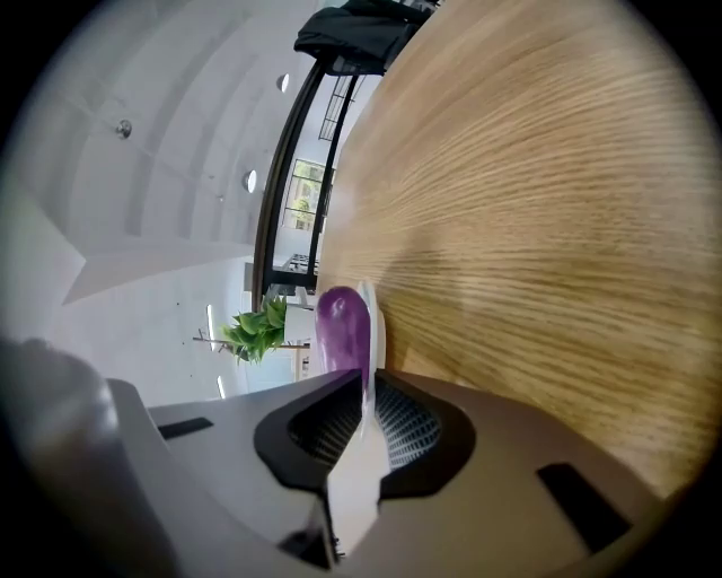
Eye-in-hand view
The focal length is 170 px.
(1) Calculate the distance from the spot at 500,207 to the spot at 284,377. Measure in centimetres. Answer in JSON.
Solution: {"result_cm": 722.3}
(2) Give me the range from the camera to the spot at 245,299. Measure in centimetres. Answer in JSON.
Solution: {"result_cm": 482.9}
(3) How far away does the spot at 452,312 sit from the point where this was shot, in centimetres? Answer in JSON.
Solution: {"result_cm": 8.9}
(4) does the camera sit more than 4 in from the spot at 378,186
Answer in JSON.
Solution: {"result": true}
